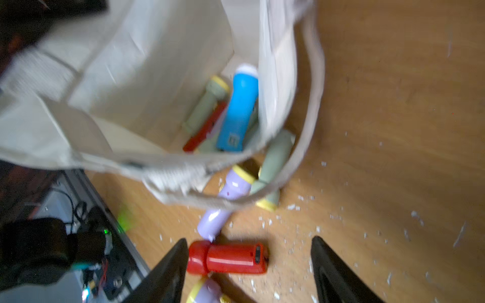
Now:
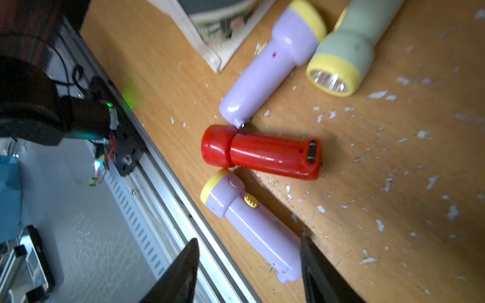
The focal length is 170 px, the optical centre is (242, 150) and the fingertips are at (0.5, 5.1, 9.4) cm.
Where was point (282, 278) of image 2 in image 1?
out of view
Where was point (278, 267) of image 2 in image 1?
out of view
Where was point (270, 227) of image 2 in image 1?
out of view
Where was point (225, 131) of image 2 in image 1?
[202, 246]
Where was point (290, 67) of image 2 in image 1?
[239, 196]
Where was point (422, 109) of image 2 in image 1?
[314, 214]
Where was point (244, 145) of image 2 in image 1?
[216, 254]
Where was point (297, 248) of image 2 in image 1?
out of view
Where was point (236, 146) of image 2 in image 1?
[211, 256]
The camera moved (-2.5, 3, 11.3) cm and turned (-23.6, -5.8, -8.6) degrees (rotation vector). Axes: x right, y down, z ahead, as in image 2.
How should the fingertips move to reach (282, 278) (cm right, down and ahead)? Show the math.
Match in image 1: out of view, so can't triangulate
Estimated depth ≈ 16.0 cm
Right of the camera ≈ 3.7 cm
Down from the camera ≈ 11.2 cm
Offset = (right, down, depth) − fingertips = (3.7, 11.2, 16.0) − (0.5, 5.1, 9.4) = (3.2, 6.1, 6.6) cm
Between the fingers? no
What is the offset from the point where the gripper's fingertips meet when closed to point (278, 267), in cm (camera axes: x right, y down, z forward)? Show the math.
Match in image 1: out of view, so can't triangulate
Estimated depth ≈ 15.5 cm
Right of the camera ≈ 3.3 cm
Down from the camera ≈ 9.9 cm
Offset = (right, down, depth) − fingertips = (3.3, 9.9, 15.5) − (0.5, 5.1, 9.4) = (2.8, 4.8, 6.1) cm
Between the fingers? no
